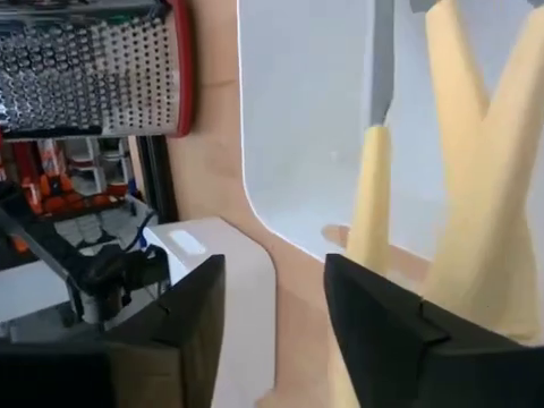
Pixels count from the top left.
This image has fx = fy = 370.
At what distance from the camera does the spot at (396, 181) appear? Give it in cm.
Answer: 21.3
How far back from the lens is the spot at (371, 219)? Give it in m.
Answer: 0.123
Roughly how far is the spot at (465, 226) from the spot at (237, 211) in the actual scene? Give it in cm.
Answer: 29.0
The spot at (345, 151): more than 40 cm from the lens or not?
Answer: nope
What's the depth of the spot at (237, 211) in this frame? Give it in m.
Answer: 0.375
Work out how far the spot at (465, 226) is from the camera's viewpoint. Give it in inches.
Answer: 3.9
